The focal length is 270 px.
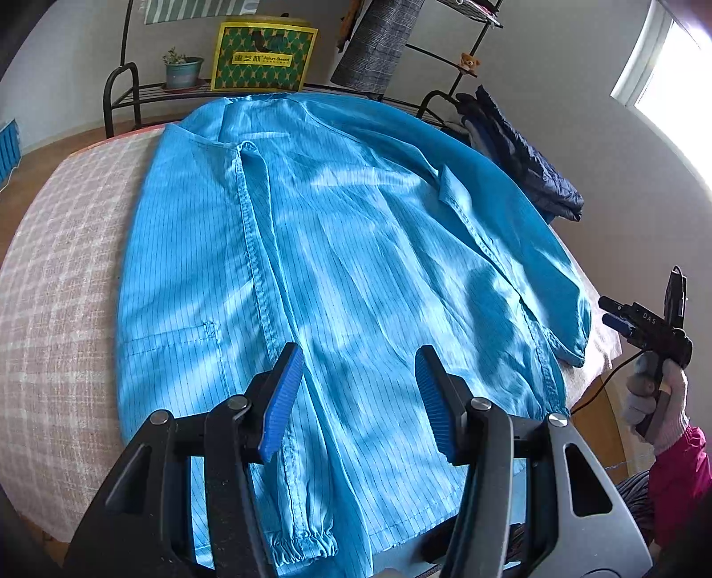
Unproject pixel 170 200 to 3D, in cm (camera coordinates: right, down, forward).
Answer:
(-21.5, -9.5, 25.4)

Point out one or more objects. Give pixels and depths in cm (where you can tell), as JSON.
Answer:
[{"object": "bright window", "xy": [677, 89]}, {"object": "large bright blue coat", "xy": [334, 245], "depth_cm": 28.6}, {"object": "yellow-green box", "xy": [265, 58], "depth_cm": 65.3}, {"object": "pink checked bed cover", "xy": [58, 311]}, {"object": "potted plant", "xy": [183, 71]}]

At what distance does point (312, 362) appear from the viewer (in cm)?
20.9

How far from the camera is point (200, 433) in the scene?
0.209 feet

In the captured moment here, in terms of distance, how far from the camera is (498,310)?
281 millimetres

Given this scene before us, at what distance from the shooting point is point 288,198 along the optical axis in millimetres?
305

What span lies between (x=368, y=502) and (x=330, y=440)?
5.9cm

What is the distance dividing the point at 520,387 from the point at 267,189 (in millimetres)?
358

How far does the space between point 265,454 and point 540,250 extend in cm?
47.4

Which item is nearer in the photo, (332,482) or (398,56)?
(332,482)

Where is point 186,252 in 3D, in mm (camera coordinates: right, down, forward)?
(-163, -28, 226)

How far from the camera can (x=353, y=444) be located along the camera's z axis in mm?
176

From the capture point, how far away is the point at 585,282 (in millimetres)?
510

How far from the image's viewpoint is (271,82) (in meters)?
0.739

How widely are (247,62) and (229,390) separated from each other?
980mm

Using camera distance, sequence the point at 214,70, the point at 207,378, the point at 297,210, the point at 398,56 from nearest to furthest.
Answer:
the point at 207,378 < the point at 297,210 < the point at 214,70 < the point at 398,56

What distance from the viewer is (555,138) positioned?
93.5 cm

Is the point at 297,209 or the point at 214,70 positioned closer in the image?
the point at 297,209
